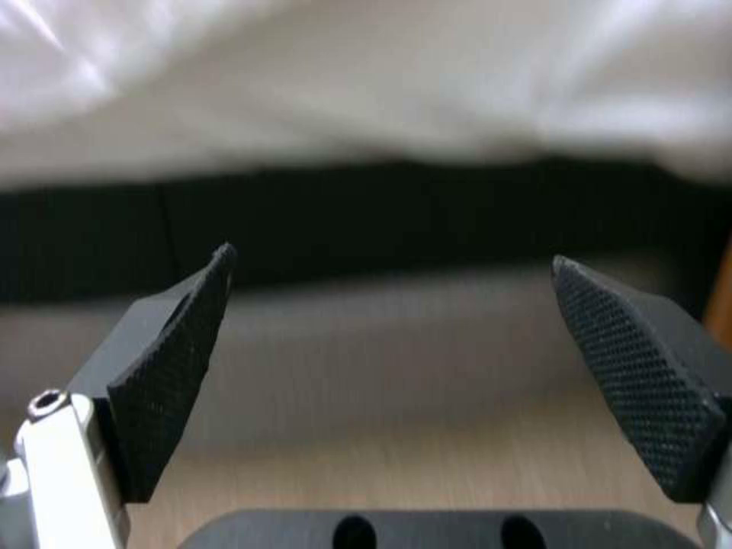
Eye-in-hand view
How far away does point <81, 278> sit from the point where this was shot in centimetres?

Approx. 41.1 cm.

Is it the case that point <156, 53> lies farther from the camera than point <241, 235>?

No.

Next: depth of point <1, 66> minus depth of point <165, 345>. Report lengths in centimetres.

Approx. 20.9 cm.

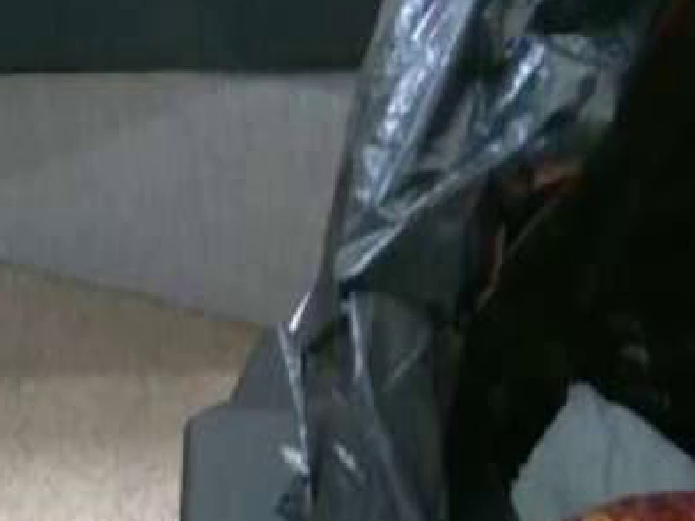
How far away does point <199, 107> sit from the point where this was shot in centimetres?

Approx. 54.6 cm.

